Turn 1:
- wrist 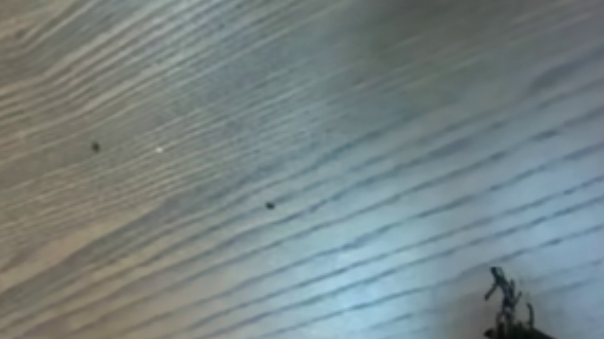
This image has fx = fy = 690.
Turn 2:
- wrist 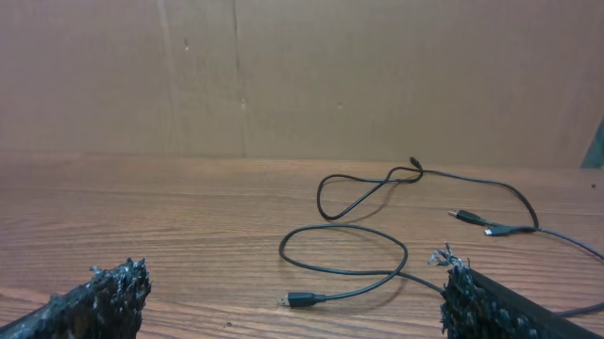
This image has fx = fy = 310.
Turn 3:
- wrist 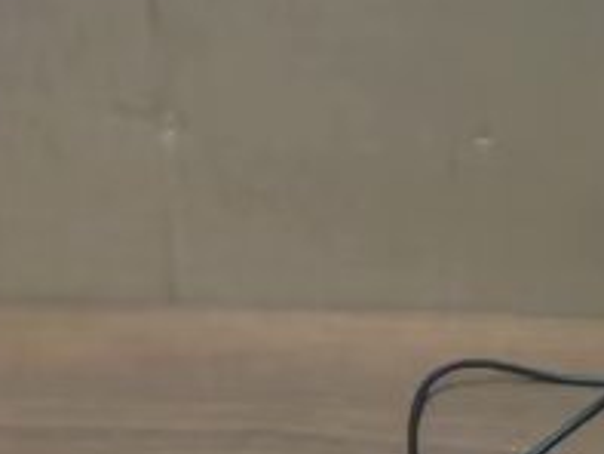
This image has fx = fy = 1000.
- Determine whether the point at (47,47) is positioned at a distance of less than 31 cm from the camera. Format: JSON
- {"value": false}
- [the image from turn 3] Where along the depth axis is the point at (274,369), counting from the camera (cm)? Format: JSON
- {"value_cm": 56.4}
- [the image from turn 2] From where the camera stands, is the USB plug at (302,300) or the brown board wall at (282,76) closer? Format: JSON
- {"value": "USB plug"}
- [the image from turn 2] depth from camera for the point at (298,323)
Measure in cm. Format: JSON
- {"value_cm": 28.9}
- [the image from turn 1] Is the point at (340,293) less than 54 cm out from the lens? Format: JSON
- {"value": true}
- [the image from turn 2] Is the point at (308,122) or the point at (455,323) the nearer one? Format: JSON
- {"value": "point at (455,323)"}
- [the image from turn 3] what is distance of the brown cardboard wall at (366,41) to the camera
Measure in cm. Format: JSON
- {"value_cm": 59.3}
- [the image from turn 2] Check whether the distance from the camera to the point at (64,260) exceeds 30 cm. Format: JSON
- {"value": true}
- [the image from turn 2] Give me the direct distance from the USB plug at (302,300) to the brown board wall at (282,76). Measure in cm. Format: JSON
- {"value_cm": 41.6}
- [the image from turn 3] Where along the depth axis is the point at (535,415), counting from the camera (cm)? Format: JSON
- {"value_cm": 50.3}
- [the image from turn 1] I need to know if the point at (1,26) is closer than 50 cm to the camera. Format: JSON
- {"value": true}
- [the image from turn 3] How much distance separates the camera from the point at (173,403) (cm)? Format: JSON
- {"value_cm": 53.2}
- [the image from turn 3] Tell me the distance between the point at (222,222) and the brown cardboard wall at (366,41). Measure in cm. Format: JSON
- {"value_cm": 14.4}
